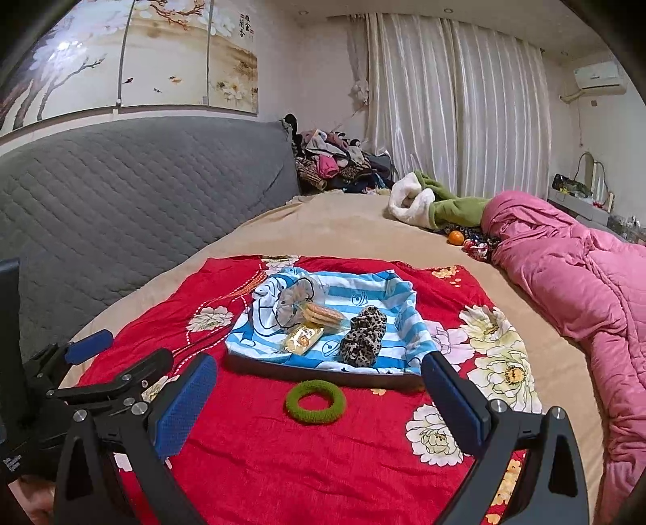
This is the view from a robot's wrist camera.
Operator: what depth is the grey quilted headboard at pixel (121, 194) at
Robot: 56.5 centimeters
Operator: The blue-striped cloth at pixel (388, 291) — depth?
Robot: 50.4 centimeters
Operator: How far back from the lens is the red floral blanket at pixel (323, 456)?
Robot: 24.2 centimeters
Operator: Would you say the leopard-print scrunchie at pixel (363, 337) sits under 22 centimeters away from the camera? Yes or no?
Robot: no
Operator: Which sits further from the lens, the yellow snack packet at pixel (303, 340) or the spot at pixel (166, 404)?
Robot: the yellow snack packet at pixel (303, 340)
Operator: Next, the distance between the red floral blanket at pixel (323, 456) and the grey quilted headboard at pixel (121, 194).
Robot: 86.7 centimeters
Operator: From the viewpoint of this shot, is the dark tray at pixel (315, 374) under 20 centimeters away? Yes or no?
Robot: no
